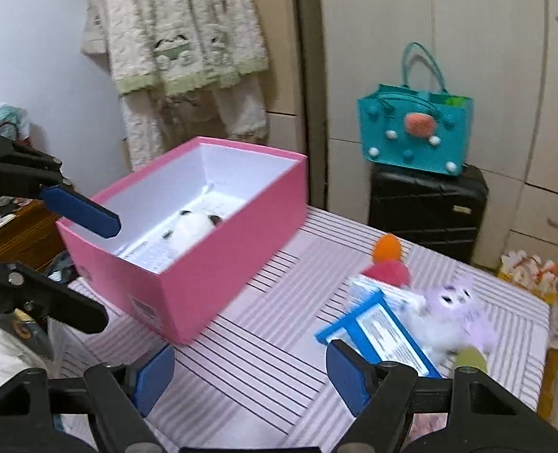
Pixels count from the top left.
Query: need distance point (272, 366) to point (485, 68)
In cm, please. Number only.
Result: 101.8
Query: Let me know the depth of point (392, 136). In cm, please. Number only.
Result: 94.3
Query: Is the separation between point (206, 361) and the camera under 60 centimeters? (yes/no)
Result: yes
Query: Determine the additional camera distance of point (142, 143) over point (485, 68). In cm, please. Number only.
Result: 24.0
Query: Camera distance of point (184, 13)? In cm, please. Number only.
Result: 95.7
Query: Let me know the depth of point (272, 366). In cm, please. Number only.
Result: 35.0
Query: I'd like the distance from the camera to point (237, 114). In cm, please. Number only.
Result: 138.1
